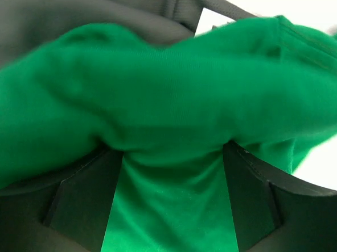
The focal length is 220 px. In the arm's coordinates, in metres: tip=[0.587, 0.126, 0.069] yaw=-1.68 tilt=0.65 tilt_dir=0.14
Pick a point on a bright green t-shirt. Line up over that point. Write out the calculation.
Bright green t-shirt: at (171, 93)
Where the gripper would land: (171, 144)
Gap right in the image ≈ 0.009 m
Gap up in the image ≈ 0.039 m
Image right, in the arm's axes = (cos(yaw), sin(yaw)) = (cos(-1.68), sin(-1.68)) = (-0.109, -0.994)
Image up, in the arm's axes = (-sin(yaw), cos(yaw)) = (0.994, -0.109)
Move = gap right × image right + gap up × image up = 0.009 × (-0.109, -0.994) + 0.039 × (0.994, -0.109) = (0.038, -0.013) m
Target = tip + move = (0.587, 0.126) + (0.038, -0.013) = (0.625, 0.113) m
Length of the move = √(0.038² + (-0.013)²) = 0.040 m
Lined up before the move (within 0.02 m)? 0.040 ≥ 0.02, so no
